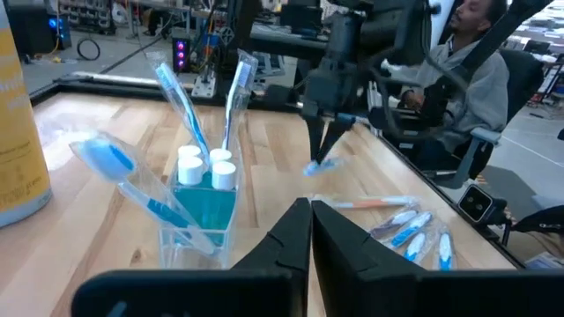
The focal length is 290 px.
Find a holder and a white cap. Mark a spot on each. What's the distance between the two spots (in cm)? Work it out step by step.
Holder: at (210, 202), depth ~ 27.6 cm
White cap: at (224, 168), depth ~ 27.9 cm
Gap in the image plane ~ 3.6 cm
Depth gap = 27.9 - 27.6 = 0.3 cm
Distance = sqrt(gap in the image plane**2 + depth gap**2) = sqrt(3.6**2 + 0.3**2) = 3.6 cm
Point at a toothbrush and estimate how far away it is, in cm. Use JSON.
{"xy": [421, 219], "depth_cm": 41.1}
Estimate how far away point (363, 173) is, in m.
0.52
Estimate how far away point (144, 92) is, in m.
0.67
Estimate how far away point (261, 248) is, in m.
0.07
